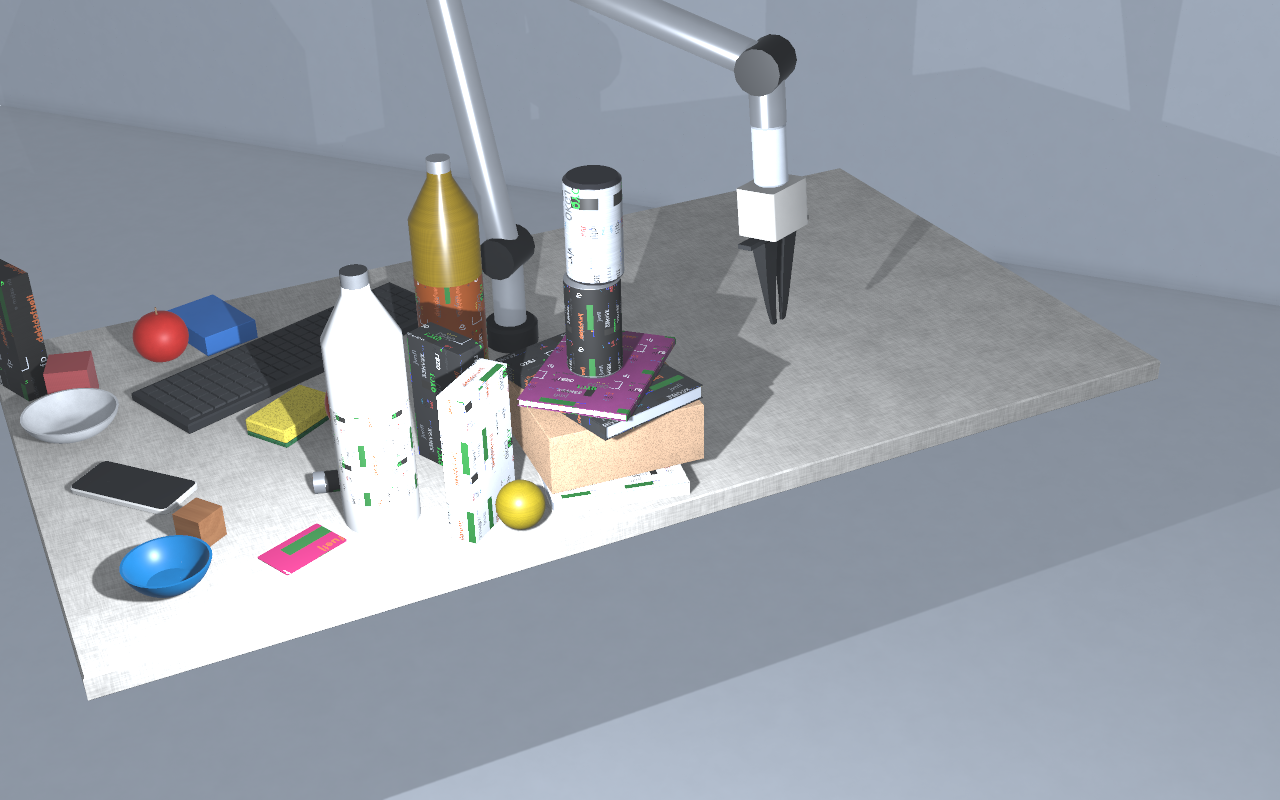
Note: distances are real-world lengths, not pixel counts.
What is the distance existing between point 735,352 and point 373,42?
3310 mm

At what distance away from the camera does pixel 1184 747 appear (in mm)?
2827

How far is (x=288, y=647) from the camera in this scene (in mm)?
3122

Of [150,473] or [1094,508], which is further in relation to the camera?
[1094,508]

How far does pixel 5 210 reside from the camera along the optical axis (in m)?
5.07

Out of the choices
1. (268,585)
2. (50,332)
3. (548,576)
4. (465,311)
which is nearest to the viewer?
(268,585)

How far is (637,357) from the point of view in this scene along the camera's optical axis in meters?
1.90

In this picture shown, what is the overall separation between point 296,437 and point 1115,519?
82.00 inches

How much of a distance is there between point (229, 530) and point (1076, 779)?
163.5cm

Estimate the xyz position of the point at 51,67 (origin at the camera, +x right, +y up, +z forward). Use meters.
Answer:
(-2.131, 1.204, 5.750)

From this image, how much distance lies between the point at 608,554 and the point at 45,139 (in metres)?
3.28

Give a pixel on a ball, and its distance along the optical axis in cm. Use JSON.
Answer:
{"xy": [520, 504], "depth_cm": 176.6}

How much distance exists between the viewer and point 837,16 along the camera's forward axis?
14.565 ft

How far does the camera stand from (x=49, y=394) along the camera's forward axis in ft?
6.68

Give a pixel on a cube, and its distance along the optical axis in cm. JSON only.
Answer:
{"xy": [200, 521], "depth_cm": 176.0}

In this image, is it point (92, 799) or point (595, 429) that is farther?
point (92, 799)

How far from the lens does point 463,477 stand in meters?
1.74

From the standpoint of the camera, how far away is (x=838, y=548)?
11.068 ft

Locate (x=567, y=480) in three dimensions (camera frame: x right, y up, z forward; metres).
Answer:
(-0.083, -0.093, 1.827)
